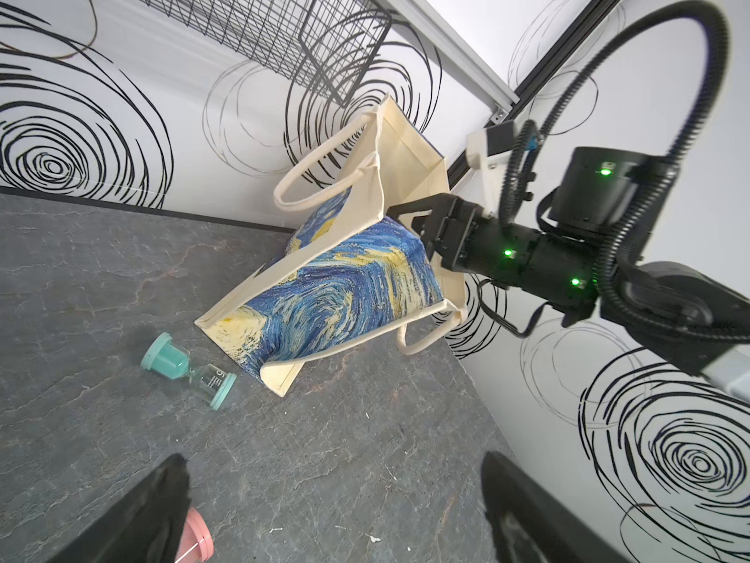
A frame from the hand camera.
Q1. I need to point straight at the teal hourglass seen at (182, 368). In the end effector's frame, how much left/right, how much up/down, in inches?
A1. It's 7.1 in to the left and 6.4 in down.

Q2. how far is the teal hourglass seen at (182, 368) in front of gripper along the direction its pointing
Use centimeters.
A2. 22.8 cm ahead.

